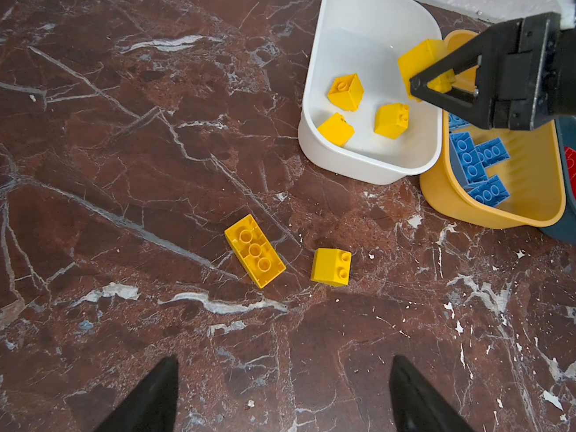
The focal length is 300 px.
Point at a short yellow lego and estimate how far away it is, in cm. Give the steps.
Location: (329, 266)
Opposite edges: (313, 264), (349, 269)
Apparent size = √((349 − 313)² + (269 − 264)²) = 36 px
Physical size ≈ 3.8 cm
Depth = focal length × physical size / apparent size = 300 × 3.8 / 36 = 31.7 cm
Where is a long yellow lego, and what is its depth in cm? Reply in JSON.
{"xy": [255, 250], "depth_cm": 29.9}
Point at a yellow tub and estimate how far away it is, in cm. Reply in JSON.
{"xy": [502, 213], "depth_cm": 32.2}
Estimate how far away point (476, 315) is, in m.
0.353
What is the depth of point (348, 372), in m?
0.302
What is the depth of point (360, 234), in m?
0.350
